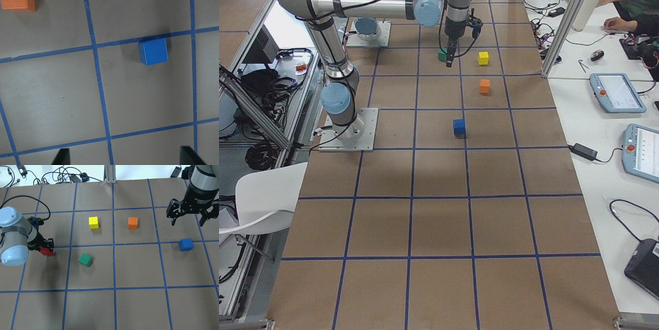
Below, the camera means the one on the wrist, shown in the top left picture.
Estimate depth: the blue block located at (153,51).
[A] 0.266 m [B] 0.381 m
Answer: B
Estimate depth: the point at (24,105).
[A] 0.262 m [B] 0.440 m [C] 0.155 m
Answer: B
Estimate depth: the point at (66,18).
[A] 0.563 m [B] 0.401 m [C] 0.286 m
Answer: B
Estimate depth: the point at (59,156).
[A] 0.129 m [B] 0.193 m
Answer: A
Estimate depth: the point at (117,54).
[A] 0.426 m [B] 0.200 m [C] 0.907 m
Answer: A
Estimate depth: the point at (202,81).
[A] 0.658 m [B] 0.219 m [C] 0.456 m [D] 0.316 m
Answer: C
